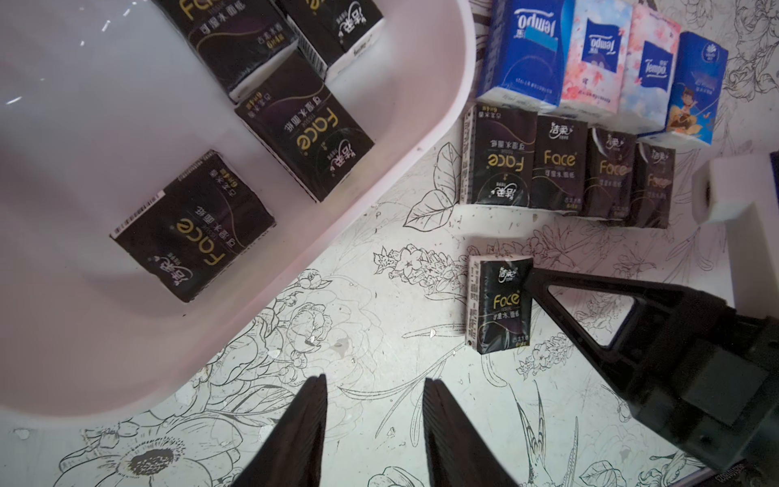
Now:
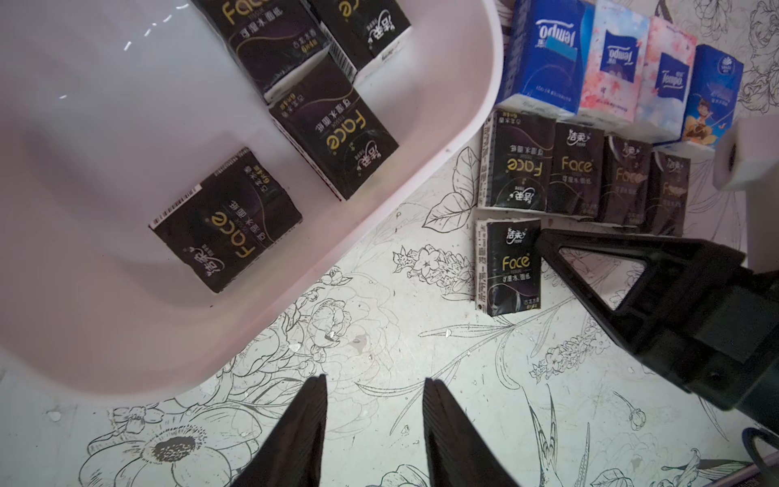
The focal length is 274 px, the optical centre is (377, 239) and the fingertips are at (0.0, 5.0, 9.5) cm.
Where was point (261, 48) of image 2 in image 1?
[223, 45]
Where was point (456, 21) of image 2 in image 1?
[428, 11]
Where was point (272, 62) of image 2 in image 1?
[235, 59]
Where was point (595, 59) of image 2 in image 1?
[576, 49]
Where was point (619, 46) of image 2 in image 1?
[601, 34]
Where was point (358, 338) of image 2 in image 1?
[339, 342]
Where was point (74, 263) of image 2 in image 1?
[32, 276]
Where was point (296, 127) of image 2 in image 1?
[264, 127]
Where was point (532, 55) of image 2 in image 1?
[511, 46]
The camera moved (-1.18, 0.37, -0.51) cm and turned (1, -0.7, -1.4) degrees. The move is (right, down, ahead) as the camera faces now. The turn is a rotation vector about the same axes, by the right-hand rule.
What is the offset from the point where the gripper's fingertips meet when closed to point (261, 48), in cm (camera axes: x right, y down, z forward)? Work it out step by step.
Same point in image 1: (223, 45)
Lens distortion: small
With the camera's turn undone = (223, 45) rotated by (-1, 0.7, 1.4) degrees = (234, 50)
Disparity in x = 234 - 261 = -27 px
Pixels from centre = 234 - 377 = -143 px
Depth = (focal length × move right - pixels from centre × move ahead) / disparity = (274 × (-1.18) - (-143) × (-0.51)) / (-27) = (-323.32 - 72.93) / (-27) = -396.25 / (-27) = 14.7 cm
Right of the camera ≈ -6.2 cm
Down from the camera ≈ -9.6 cm
Offset = (right, down, depth) - fingertips = (-6.2, -9.6, 14.7) - (0.0, 5.0, 9.5) = (-6.2, -14.6, 5.2) cm
If I closed now, would that point be between the fingertips? no
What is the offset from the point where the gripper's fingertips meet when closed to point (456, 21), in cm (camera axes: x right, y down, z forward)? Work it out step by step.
Same point in image 1: (428, 11)
Lens distortion: small
With the camera's turn undone = (428, 11) rotated by (-1, 0.7, 1.4) degrees = (436, 20)
Disparity in x = 436 - 456 = -20 px
Pixels from centre = 436 - 377 = 59 px
Depth = (focal length × move right - pixels from centre × move ahead) / disparity = (274 × (-1.18) - 59 × (-0.51)) / (-20) = (-323.32 - (-30.09)) / (-20) = -293.23 / (-20) = 14.7 cm
Right of the camera ≈ 4.3 cm
Down from the camera ≈ -11.0 cm
Offset = (right, down, depth) - fingertips = (4.3, -11.0, 14.7) - (0.0, 5.0, 9.5) = (4.3, -16.0, 5.2) cm
If I closed now, would that point be between the fingertips? no
